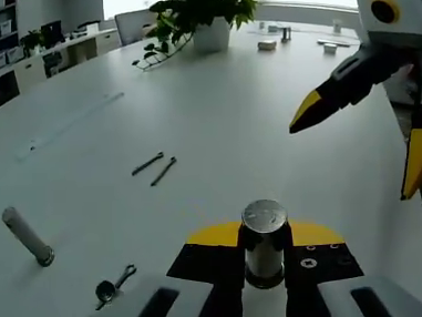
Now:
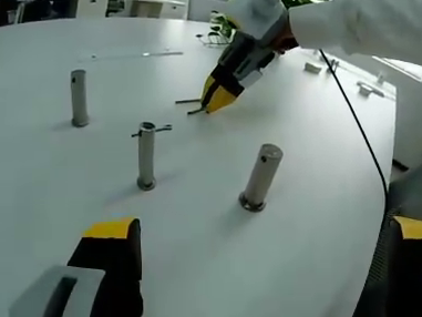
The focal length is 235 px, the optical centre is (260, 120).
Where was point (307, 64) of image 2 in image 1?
[260, 44]
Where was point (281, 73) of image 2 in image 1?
[237, 66]
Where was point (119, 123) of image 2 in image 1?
[82, 239]
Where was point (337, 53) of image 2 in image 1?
[283, 17]
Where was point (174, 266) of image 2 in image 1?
out of view
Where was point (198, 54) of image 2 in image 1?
[141, 87]
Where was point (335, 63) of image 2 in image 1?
[287, 30]
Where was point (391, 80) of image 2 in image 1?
[347, 24]
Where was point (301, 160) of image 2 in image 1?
[308, 184]
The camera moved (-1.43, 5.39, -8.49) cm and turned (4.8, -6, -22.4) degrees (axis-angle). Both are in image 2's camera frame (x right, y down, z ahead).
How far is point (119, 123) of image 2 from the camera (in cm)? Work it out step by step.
In image 1: (82, 239)
Lens distortion: too large to triangulate
Depth by eye ≈ 25.4 cm
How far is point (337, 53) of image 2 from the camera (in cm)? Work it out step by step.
In image 1: (283, 17)
Lens distortion: too large to triangulate
Depth by eye ≈ 235.6 cm
